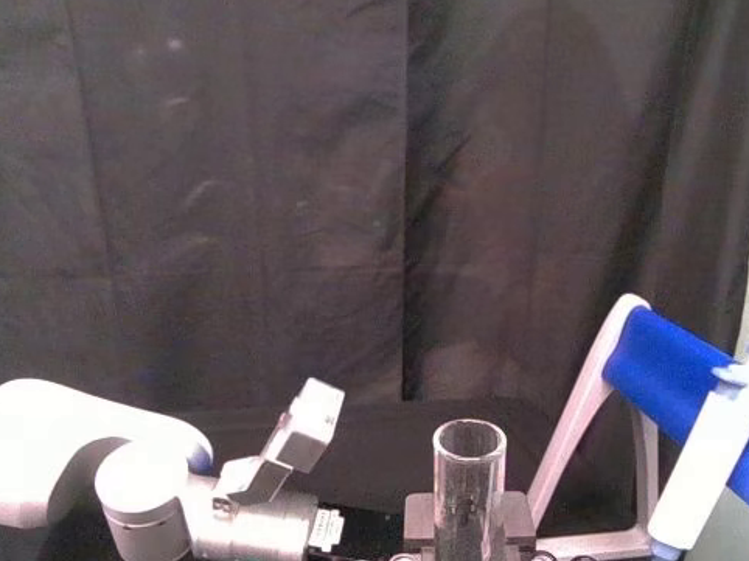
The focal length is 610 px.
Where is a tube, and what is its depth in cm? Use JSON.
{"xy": [463, 493], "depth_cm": 15.7}
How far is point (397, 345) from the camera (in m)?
0.866
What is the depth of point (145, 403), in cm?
83.2
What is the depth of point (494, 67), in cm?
77.6
